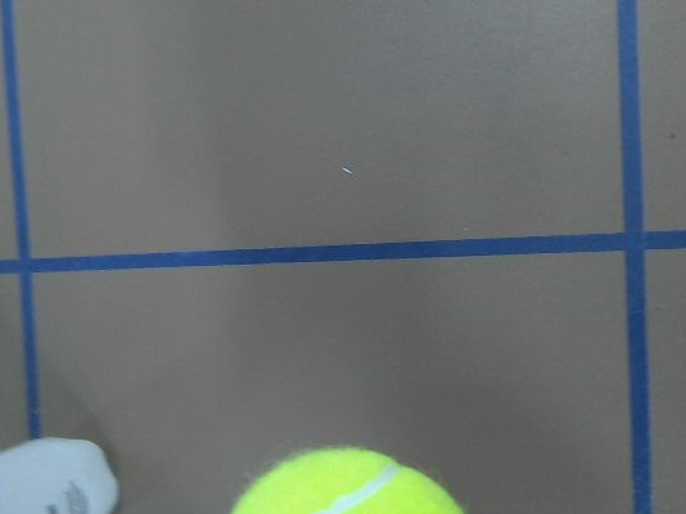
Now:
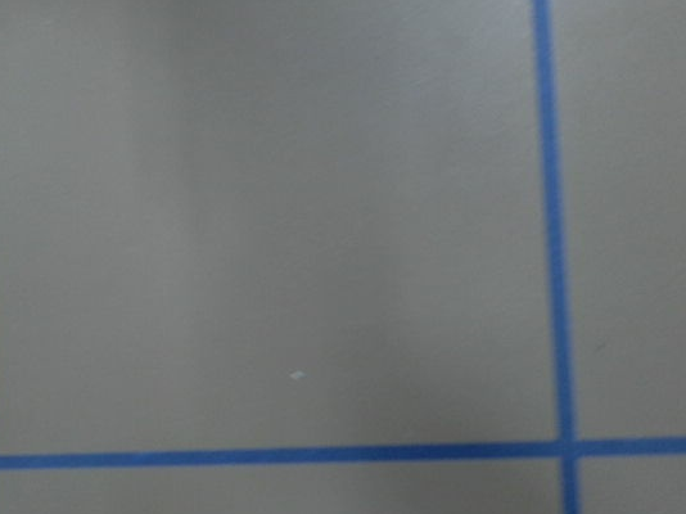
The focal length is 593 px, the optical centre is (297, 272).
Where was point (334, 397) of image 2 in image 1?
[390, 192]
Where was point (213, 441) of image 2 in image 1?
[262, 239]
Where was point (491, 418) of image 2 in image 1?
[555, 210]
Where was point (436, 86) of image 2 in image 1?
out of view
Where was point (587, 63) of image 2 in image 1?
out of view
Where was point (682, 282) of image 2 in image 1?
out of view
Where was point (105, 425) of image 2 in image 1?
[151, 225]
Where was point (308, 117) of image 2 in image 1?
out of view
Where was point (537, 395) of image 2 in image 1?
[606, 186]
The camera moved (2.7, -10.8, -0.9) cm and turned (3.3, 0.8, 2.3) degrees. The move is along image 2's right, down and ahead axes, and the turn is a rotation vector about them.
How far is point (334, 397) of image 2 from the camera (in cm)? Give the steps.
Same point in image 1: (390, 192)
Lens distortion: small
With the camera's turn undone = (390, 192) rotated by (-3.3, -0.8, -2.3) degrees = (378, 223)
Shift in y = 223 − 397 = -174 px
Pixels from centre = 223 − 272 = -49 px
Depth = (focal length × move down − pixels from centre × move ahead) / shift = (593 × (-10.8) − (-49) × (-0.9)) / (-174) = (-6404.4 − 44.1) / (-174) = -6448.5 / (-174) = 37.1 cm
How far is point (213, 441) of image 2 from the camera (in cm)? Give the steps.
Same point in image 1: (262, 239)
Lens distortion: small
With the camera's turn undone = (262, 239) rotated by (-3.3, -0.8, -2.3) degrees = (253, 275)
Shift in y = 275 − 441 = -166 px
Pixels from centre = 275 − 272 = 3 px
Depth = (focal length × move down − pixels from centre × move ahead) / shift = (593 × (-10.8) − 3 × (-0.9)) / (-166) = (-6404.4 − (-2.7)) / (-166) = -6401.7 / (-166) = 38.6 cm
